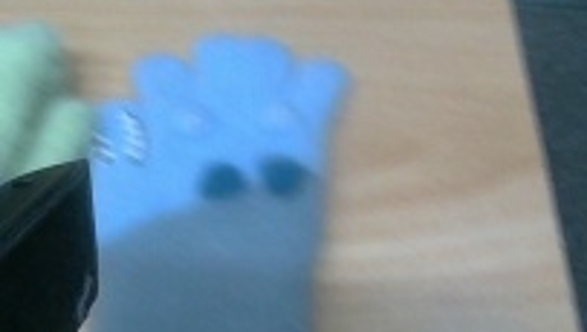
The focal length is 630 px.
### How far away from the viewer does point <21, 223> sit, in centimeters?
approximately 7.4 cm

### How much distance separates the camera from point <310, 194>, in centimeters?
approximately 18.3 cm

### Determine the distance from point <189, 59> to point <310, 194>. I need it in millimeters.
approximately 84 mm

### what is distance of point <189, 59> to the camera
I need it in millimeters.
approximately 235 mm

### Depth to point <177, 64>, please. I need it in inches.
approximately 8.9 in

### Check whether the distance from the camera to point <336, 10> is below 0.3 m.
yes

